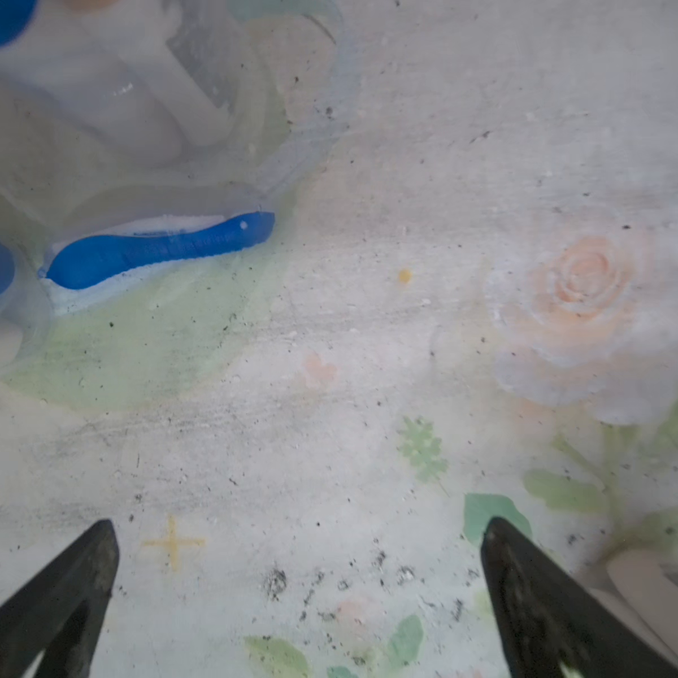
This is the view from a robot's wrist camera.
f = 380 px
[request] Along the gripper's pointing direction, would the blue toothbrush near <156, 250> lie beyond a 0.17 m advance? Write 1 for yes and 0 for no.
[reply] 0
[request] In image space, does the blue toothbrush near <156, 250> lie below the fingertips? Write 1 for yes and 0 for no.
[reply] 0
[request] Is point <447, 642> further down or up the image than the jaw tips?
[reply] Down
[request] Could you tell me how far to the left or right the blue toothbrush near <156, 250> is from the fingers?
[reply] Left: 6.6 cm
